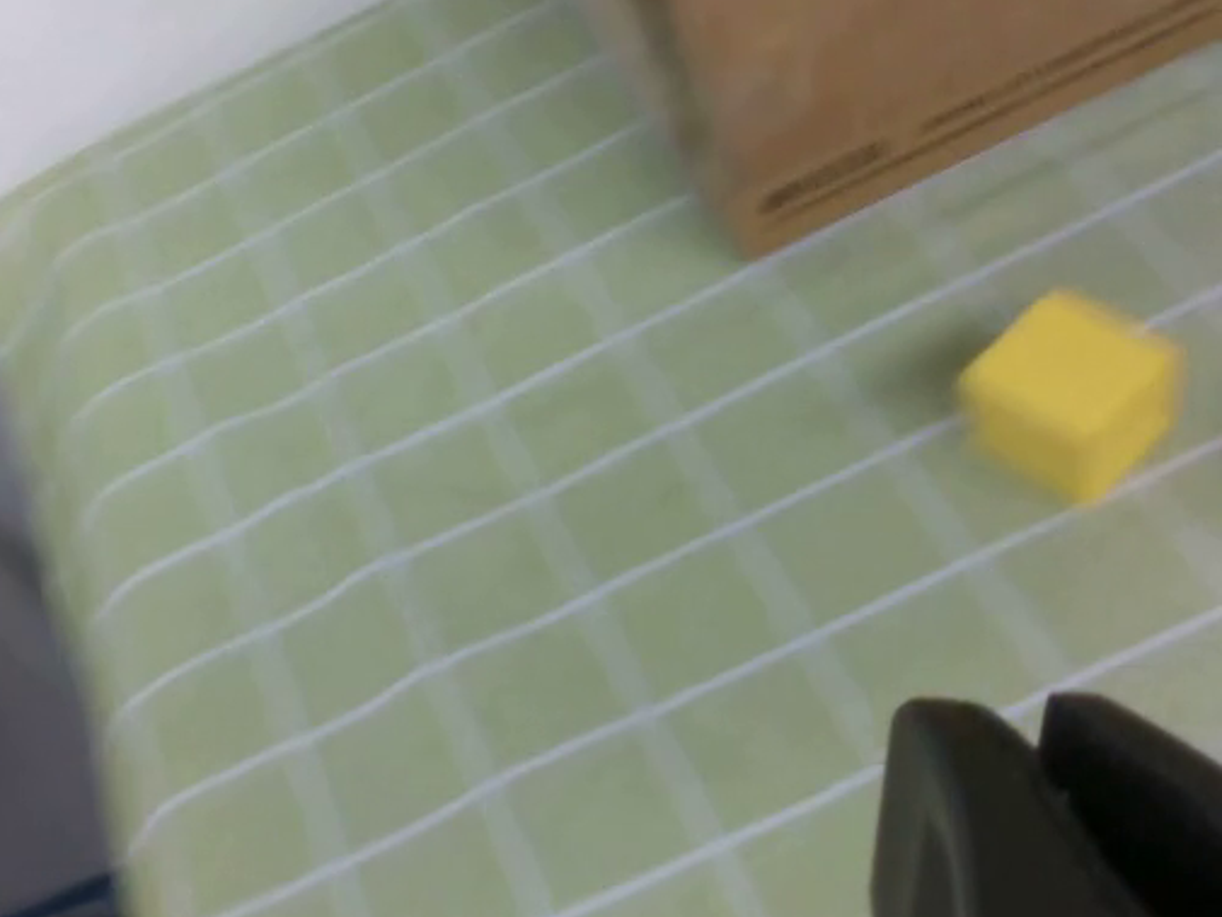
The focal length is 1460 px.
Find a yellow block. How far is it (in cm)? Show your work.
Location: (1073, 395)
Endpoints: (1005, 463), (1143, 324)
Span in the image = √((1143 − 1005)² + (463 − 324)²) = 196 px
Physical span ≈ 5.0 cm
Depth = focal length × physical span / span in the image = 1460 × 5.0 / 196 = 37.2 cm
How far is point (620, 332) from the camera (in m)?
0.475
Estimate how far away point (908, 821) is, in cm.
10.5
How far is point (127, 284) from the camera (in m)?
0.566
